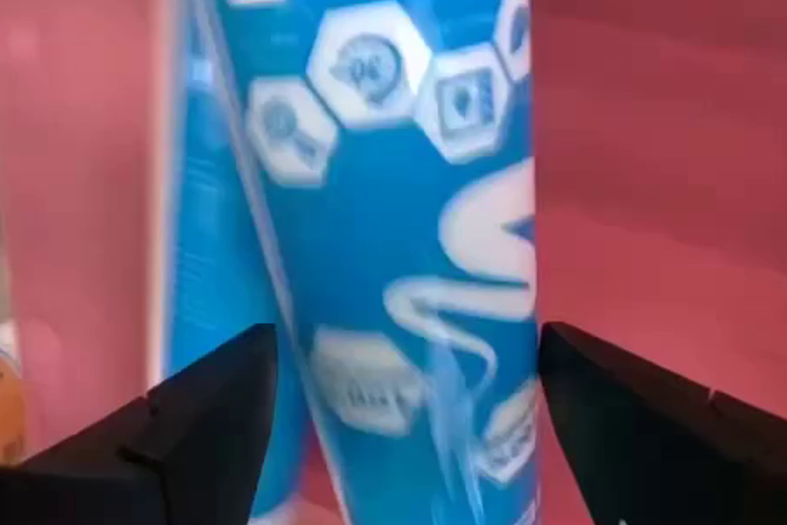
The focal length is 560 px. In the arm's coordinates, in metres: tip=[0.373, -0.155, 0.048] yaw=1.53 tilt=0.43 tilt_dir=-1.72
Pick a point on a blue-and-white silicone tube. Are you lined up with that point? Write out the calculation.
Blue-and-white silicone tube: pixel (367, 28)
Going straight down, the gripper lands at: (417, 340)
Gap right in the image: about -0.001 m
Gap up in the image: about 0.056 m
Image right, in the arm's axes = (cos(yaw), sin(yaw)) = (cos(1.53), sin(1.53)) = (0.041, 0.999)
Image up, in the arm's axes = (-sin(yaw), cos(yaw)) = (-0.999, 0.041)
Move = gap right * image right + gap up * image up = -0.001 * (0.041, 0.999) + 0.056 * (-0.999, 0.041) = (-0.056, 0.001) m
Goal = tip + move = (0.373, -0.155) + (-0.056, 0.001) = (0.317, -0.154) m
Length of the move = sqrt((-0.056)^2 + 0.001^2) = 0.056 m
Lined up (within 0.02 m)? 0.056 >= 0.02, so no
